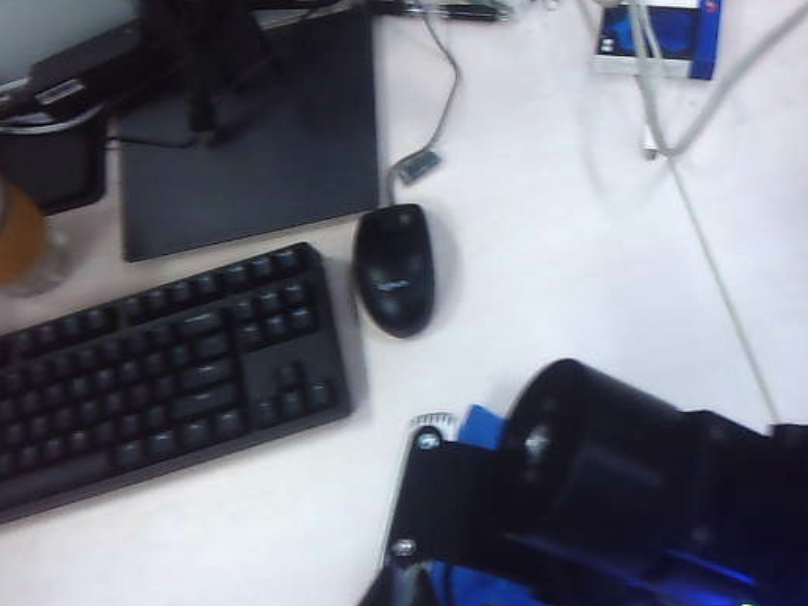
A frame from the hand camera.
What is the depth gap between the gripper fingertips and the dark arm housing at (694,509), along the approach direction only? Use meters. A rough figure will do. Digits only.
0.08
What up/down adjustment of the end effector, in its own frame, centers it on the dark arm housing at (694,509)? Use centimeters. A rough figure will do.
down 7
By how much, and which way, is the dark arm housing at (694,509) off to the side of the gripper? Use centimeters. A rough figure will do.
right 7
